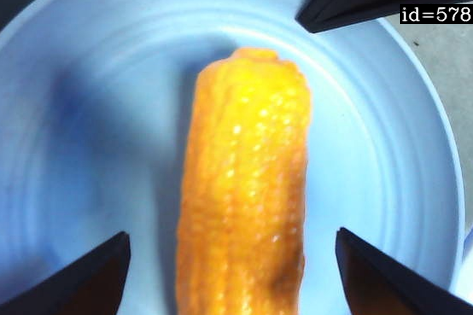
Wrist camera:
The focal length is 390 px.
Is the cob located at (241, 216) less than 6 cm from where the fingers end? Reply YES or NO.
YES
